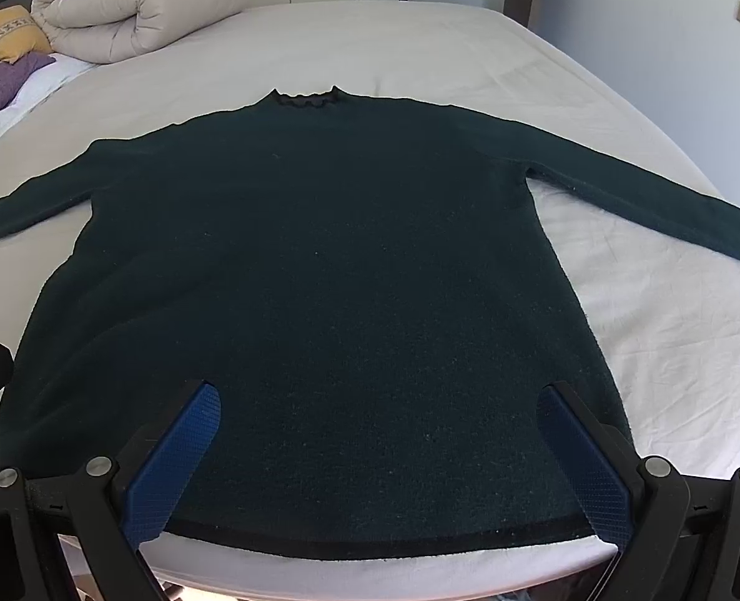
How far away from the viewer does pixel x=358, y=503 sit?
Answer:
Around 0.21 m.
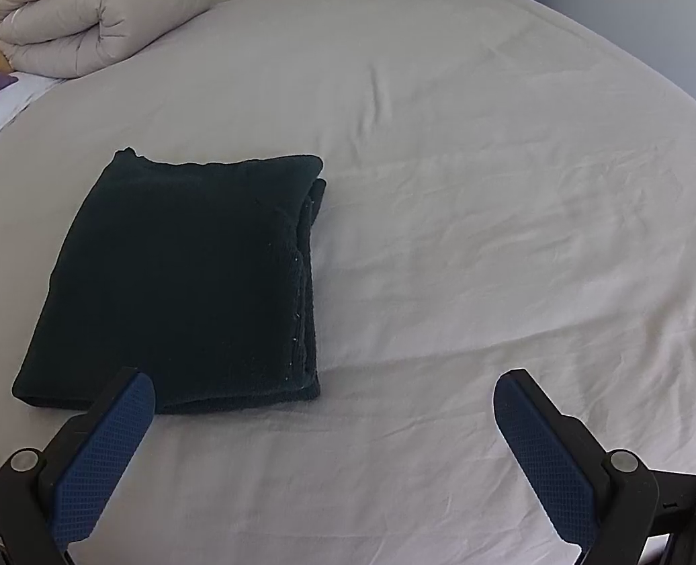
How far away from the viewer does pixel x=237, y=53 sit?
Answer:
Around 0.77 m.
